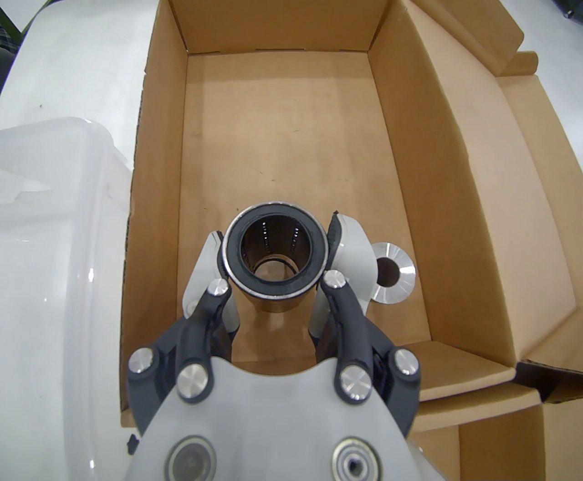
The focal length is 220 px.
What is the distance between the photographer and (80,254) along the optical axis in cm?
18.0

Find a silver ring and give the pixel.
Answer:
(406,270)

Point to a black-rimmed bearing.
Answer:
[275,287]

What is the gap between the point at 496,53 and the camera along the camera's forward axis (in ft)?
0.772

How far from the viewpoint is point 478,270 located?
0.435ft

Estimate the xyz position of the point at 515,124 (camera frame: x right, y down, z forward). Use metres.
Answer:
(0.289, -0.134, 0.243)

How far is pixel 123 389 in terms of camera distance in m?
0.100

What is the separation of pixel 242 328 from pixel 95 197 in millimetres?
129

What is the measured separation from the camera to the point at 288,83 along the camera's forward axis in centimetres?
22.6

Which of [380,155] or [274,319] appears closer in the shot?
[274,319]

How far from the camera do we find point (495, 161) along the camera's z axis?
0.157 metres

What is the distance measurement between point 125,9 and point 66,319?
0.369 metres

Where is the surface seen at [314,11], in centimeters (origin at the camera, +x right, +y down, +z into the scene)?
(3.0, -21.5, 19.9)

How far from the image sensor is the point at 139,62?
0.232m

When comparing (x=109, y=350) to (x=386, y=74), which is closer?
(x=109, y=350)

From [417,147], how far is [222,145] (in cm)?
17.5

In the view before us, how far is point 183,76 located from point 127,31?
0.424 ft

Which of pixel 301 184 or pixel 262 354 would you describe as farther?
pixel 301 184

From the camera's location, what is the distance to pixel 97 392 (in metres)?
0.157
